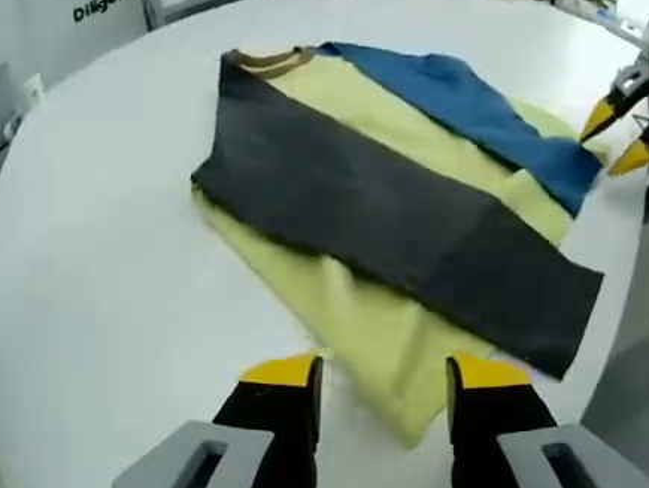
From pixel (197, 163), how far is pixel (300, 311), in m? 0.178
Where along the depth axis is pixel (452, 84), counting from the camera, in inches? 12.7
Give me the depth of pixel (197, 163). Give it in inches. 10.7
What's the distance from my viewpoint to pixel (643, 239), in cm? 17.5
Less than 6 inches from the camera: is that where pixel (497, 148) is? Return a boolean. False
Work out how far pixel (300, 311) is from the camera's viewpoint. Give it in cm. 17.9
